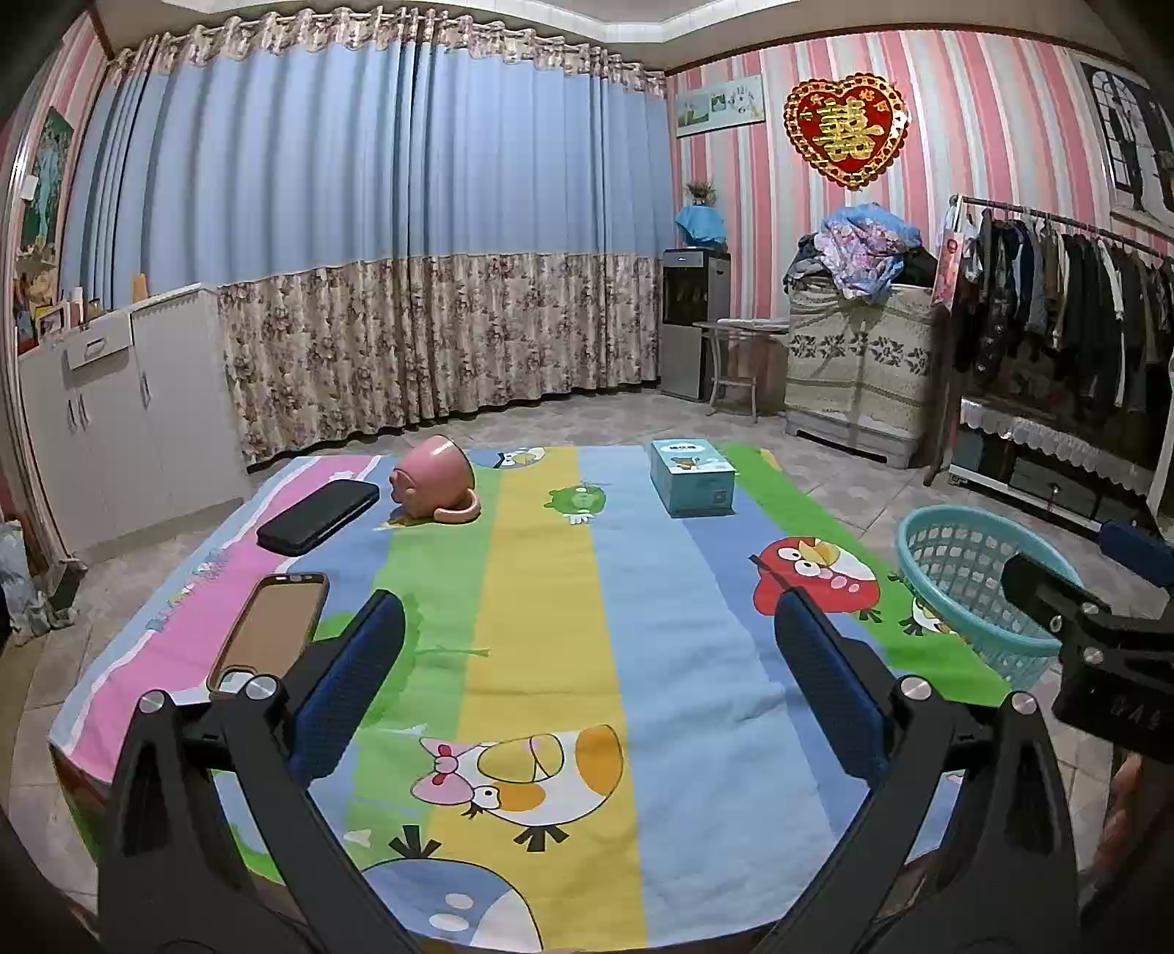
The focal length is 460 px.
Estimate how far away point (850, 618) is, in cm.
29.0
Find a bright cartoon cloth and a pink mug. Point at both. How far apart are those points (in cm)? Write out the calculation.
Bright cartoon cloth: at (588, 753), depth ≈ 19.4 cm
Pink mug: at (434, 481), depth ≈ 44.4 cm
Difference in the image plane ≈ 20.2 cm
Depth difference = 44.4 - 19.4 = 25.0 cm
Total distance = √(difference in the image plane² + depth difference²) = √(20.2² + 25.0²) = 32.1 cm
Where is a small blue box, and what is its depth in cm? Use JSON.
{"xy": [690, 475], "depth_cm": 45.3}
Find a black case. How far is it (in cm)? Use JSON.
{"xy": [299, 528], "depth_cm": 40.1}
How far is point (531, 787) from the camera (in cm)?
17.4
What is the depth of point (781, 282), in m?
2.529
